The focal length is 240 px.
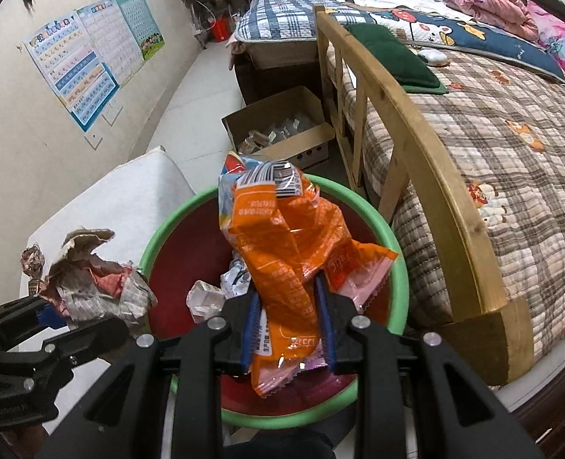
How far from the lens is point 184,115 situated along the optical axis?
4.048 ft

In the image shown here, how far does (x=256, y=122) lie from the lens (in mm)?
733

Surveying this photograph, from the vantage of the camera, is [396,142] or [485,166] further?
[485,166]

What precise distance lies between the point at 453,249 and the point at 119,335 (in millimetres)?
213

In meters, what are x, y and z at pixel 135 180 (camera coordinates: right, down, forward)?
(-0.240, -0.077, 0.333)

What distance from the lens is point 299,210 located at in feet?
0.32

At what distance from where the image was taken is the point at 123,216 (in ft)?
0.99

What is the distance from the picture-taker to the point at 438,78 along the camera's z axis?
0.39 metres

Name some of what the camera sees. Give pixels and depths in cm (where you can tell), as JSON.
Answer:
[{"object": "wooden footboard", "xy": [426, 159], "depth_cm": 15.7}, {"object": "orange snack wrapper", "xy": [286, 246], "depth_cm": 9.6}, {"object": "open cardboard box", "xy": [282, 133]}, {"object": "crumpled newspaper wad", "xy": [92, 288]}]

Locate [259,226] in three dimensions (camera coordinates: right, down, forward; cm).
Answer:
(-0.9, -0.1, 9.1)

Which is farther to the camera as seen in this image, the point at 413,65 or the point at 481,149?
the point at 413,65

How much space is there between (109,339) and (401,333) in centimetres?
18.1

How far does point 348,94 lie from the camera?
1.311 ft

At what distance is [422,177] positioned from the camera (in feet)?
0.56

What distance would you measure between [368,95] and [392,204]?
14.6 centimetres

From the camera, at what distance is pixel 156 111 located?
1244 mm

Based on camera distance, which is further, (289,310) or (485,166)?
(485,166)

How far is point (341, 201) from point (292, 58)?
0.65 m
